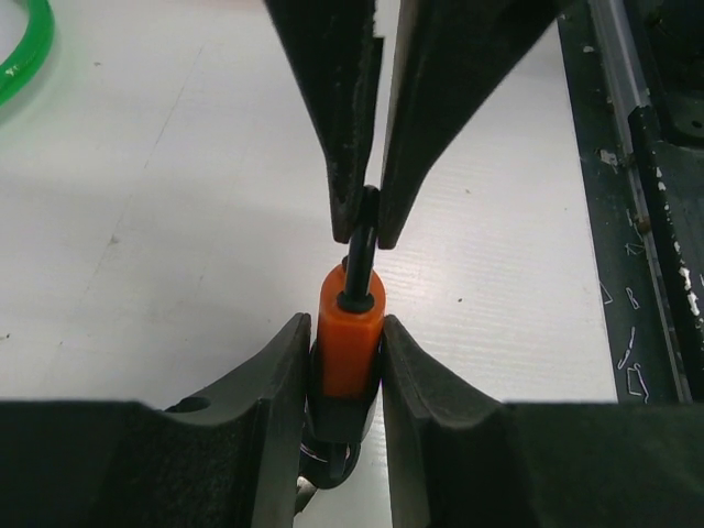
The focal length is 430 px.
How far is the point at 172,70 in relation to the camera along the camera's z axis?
25.6 centimetres

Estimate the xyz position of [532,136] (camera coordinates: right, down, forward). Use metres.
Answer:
(0.108, -0.081, 0.257)

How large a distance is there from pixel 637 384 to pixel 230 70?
11.16 inches

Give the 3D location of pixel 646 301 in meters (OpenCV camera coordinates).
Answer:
(0.157, 0.017, 0.228)

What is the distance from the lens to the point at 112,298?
0.187 metres

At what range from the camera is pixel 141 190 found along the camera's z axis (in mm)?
214

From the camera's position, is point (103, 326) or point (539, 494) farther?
point (103, 326)

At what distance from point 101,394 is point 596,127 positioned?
328mm

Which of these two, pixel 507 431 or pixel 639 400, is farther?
pixel 639 400

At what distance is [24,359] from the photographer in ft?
0.564

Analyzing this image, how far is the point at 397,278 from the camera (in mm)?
203

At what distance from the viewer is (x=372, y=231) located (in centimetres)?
11.3

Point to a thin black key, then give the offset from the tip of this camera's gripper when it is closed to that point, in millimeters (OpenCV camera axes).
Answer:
(361, 248), offset (5, -24, -37)

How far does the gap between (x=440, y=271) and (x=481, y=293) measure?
0.022 meters

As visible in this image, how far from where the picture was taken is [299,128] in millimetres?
243

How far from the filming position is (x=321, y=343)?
4.82 inches

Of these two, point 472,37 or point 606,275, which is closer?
point 472,37

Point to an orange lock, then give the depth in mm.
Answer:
[350,336], 119 mm

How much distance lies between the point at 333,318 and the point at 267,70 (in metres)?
0.205

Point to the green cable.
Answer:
(24, 55)
